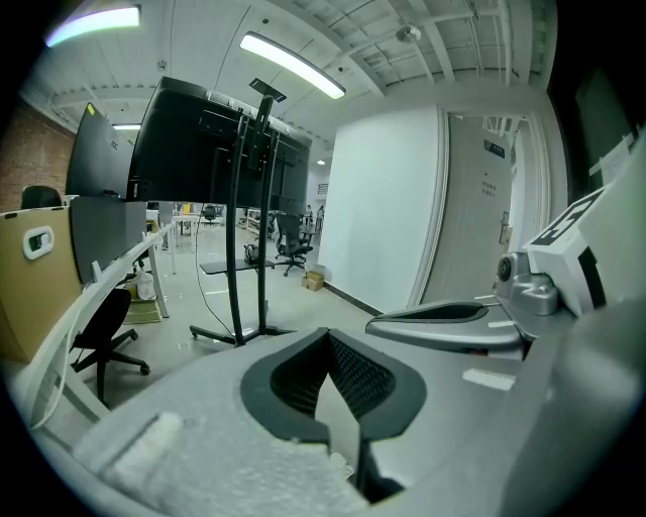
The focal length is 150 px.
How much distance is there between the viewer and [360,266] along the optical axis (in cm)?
172.0

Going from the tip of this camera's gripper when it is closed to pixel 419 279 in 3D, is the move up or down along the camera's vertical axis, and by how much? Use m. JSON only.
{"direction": "down", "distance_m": 0.160}

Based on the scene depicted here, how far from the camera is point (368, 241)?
162.3cm

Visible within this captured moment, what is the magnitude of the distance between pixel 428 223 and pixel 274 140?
133.9 cm

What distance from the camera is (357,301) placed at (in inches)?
69.87

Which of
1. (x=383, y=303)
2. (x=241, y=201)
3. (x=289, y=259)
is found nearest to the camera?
(x=241, y=201)

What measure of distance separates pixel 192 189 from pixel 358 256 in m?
1.594

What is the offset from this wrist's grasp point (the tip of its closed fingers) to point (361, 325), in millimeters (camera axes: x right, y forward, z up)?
(356, 1324, -650)

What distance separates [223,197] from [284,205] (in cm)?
42.5

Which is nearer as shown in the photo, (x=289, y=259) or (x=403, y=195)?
(x=403, y=195)

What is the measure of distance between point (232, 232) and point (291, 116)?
9.082 feet

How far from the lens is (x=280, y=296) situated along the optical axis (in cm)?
174.3

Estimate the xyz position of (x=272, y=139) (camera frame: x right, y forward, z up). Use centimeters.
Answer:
(-31.7, 74.7, 68.7)

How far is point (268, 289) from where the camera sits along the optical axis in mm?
1854

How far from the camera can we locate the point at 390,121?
4.181 ft

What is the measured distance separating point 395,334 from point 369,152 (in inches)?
75.61

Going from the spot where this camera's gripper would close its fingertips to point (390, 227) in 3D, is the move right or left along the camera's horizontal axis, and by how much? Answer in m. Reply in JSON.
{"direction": "right", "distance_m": 0.634}

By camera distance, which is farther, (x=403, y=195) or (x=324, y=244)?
(x=324, y=244)

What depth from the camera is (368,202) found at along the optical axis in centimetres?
157.9

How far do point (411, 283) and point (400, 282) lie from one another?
0.111m

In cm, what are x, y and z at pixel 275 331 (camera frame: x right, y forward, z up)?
(-37.6, 103.4, -56.4)

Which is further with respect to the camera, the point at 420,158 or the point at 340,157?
the point at 340,157

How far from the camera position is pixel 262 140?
734 millimetres

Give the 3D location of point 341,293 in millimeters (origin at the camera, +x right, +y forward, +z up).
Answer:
(209, 1950, -490)

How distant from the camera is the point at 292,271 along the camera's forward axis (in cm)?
260.8

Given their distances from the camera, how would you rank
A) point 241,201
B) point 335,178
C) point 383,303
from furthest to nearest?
1. point 335,178
2. point 383,303
3. point 241,201

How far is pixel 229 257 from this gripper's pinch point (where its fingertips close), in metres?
0.810
